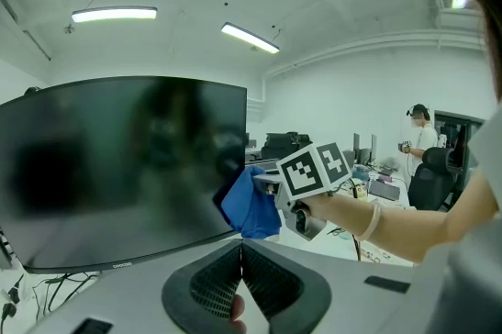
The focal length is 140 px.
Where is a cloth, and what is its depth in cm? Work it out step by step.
Location: (250, 202)
Endpoints: (238, 176), (259, 239)
Size in the image = √((259 - 238)² + (239 - 176)²) = 66 px
Real size ≈ 14.9 cm
Distance = focal length · real size / size in the image = 140 · 14.9 / 66 = 31.6 cm
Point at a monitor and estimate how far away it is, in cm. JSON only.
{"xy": [113, 169], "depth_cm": 17.8}
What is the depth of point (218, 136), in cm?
26.7
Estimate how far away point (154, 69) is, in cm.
212.7
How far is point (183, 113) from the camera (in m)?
0.221
